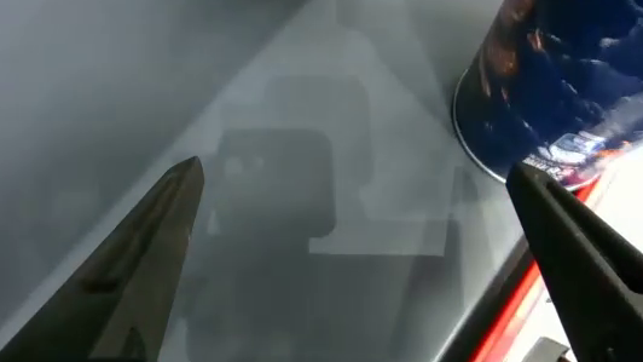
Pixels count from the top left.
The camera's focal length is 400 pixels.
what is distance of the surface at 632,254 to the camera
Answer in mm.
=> 84
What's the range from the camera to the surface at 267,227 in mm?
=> 159
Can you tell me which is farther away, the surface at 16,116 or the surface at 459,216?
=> surface at 16,116
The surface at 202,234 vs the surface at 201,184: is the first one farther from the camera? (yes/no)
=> Yes.
